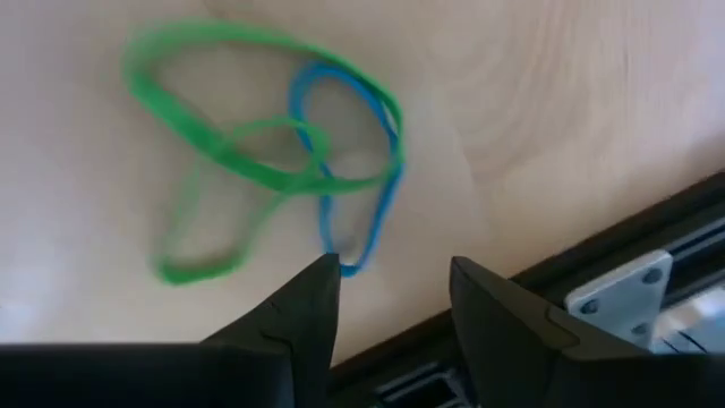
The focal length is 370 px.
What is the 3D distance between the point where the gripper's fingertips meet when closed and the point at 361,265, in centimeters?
3.4

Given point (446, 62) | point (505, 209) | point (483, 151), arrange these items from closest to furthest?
1. point (446, 62)
2. point (483, 151)
3. point (505, 209)

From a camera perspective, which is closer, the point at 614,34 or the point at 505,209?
the point at 614,34

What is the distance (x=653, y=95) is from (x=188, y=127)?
0.519ft

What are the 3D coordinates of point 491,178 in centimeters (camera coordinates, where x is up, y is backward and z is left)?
(1.0, -13.6, -4.7)

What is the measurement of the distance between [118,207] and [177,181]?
1.9cm

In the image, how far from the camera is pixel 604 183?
155 mm

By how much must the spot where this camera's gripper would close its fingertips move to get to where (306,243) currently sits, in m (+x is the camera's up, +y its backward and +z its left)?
(0.006, -0.021, 0.031)

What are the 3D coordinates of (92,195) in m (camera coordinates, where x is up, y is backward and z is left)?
(0.003, -0.100, 0.075)

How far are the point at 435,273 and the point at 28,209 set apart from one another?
13.9cm

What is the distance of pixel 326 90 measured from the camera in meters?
0.100

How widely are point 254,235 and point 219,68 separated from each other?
0.177ft

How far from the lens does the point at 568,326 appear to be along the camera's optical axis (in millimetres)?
65

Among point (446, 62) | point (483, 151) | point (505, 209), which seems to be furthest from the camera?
point (505, 209)

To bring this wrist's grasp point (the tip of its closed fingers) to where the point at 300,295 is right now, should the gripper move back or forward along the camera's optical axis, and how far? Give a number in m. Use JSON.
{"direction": "back", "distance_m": 0.034}

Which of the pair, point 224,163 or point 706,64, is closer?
point 224,163

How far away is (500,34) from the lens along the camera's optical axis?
104mm

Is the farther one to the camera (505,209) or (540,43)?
(505,209)

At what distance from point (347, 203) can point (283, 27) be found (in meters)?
0.057

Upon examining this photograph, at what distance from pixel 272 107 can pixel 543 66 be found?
0.275 ft

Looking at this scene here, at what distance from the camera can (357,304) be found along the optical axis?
158 millimetres

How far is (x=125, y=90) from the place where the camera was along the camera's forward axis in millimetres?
87

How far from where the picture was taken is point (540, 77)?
116 millimetres

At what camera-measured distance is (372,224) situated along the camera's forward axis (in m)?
0.133

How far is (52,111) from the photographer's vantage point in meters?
0.086

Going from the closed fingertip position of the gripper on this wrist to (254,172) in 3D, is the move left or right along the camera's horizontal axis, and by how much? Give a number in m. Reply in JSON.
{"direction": "left", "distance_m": 0.043}

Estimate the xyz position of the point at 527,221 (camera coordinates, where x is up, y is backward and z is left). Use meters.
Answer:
(-0.006, -0.156, -0.070)
